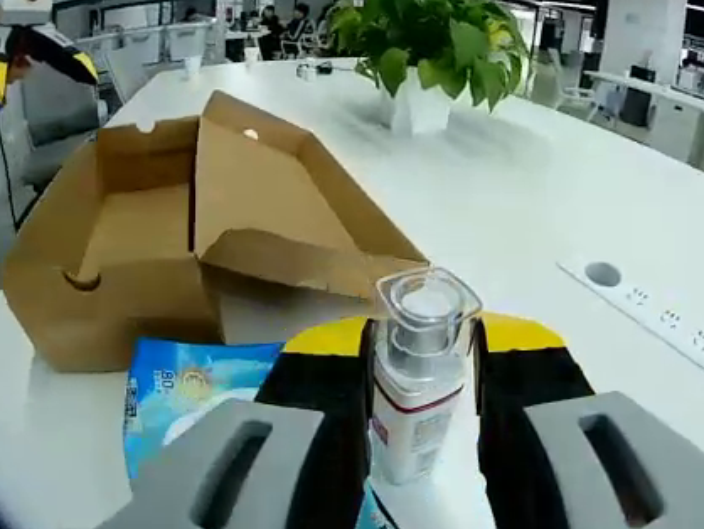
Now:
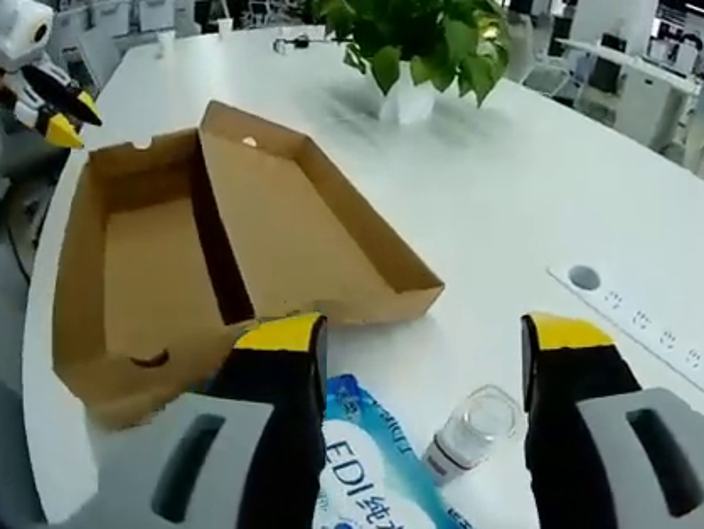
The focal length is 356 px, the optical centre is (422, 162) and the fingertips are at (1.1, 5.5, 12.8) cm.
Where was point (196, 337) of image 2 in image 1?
[138, 267]
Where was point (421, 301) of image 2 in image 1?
[398, 273]
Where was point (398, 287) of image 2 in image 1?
[369, 252]
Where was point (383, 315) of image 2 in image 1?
[354, 285]
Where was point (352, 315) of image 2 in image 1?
[314, 278]
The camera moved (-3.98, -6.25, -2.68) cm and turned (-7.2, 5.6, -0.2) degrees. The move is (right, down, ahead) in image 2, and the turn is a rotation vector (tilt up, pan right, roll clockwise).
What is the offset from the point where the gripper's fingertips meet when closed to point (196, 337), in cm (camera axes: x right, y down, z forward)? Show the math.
Match in image 1: (138, 267)
Lens distortion: too large to triangulate
Depth: about 15.2 cm
Right of the camera: about -12.7 cm
Down from the camera: about 9.9 cm
Offset = (right, down, depth) - fingertips = (-12.7, 9.9, 15.2) - (1.1, 5.5, 12.8) = (-13.8, 4.4, 2.4) cm
If I closed now, would that point be between the fingertips? no
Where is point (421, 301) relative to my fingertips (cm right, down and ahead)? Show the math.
Match in image 1: (398, 273)
Lens distortion: small
With the camera's turn undone = (398, 273) rotated by (7.2, -5.6, 0.2) degrees = (364, 226)
Shift in y = 226 - 301 = -75 px
Pixels from centre = 226 - 162 = 64 px
Depth = (focal length * move down - pixels from centre * move ahead) / shift = (356 * (-6.25) - 64 * (-2.68)) / (-75) = (-2225 - (-171.52)) / (-75) = -2053.48 / (-75) = 27.4 cm
Right of the camera: about -0.1 cm
Down from the camera: about 11.3 cm
Offset = (right, down, depth) - fingertips = (-0.1, 11.3, 27.4) - (1.1, 5.5, 12.8) = (-1.2, 5.8, 14.6) cm
If I closed now, would that point be between the fingertips? no
